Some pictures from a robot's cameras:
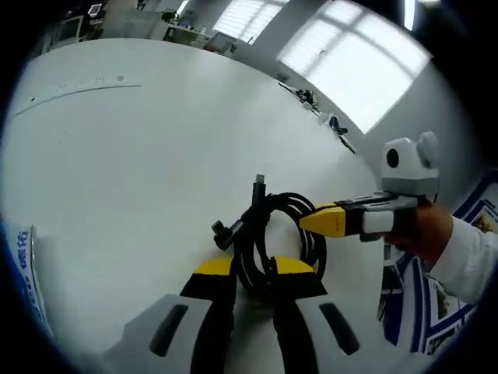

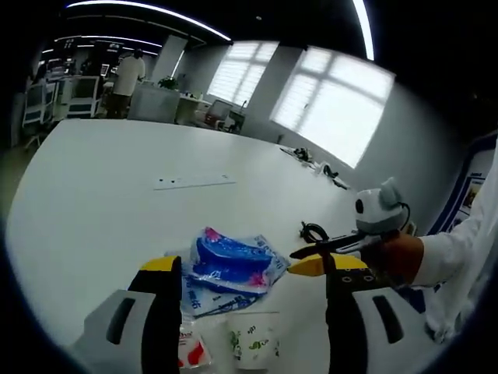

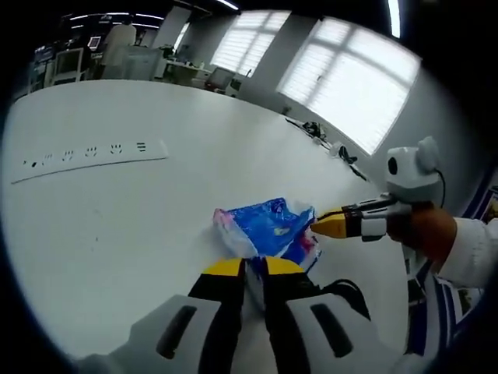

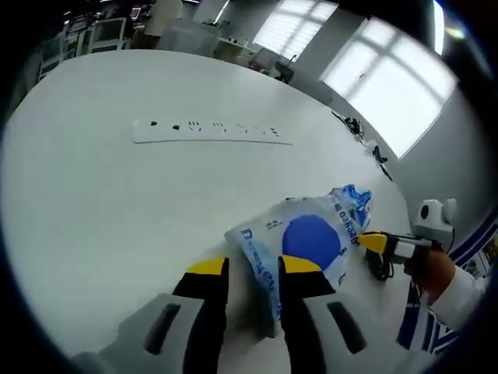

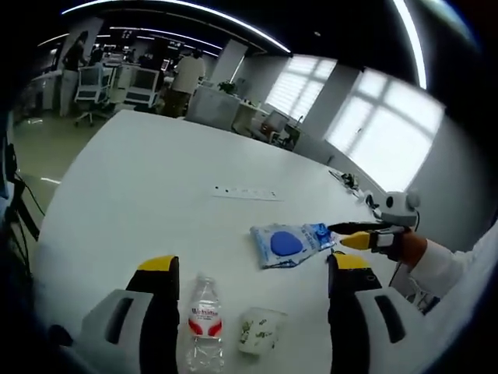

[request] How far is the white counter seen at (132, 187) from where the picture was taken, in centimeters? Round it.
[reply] 33cm
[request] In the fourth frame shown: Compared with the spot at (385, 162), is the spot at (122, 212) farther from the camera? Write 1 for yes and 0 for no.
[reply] 0
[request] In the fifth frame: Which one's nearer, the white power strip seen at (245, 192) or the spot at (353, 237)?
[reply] The spot at (353, 237)
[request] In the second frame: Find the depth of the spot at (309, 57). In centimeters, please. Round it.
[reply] 221cm
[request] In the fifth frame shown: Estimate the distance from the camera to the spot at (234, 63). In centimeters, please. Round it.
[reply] 461cm
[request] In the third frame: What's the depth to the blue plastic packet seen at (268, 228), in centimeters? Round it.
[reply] 16cm
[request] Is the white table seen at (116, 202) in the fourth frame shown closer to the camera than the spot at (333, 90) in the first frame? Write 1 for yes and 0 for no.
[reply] 1
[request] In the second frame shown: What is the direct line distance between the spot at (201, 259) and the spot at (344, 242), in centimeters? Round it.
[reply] 22cm
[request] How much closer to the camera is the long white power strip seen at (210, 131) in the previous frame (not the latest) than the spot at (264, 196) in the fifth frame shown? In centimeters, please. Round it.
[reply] 35cm
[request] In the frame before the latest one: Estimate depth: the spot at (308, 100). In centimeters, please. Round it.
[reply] 87cm
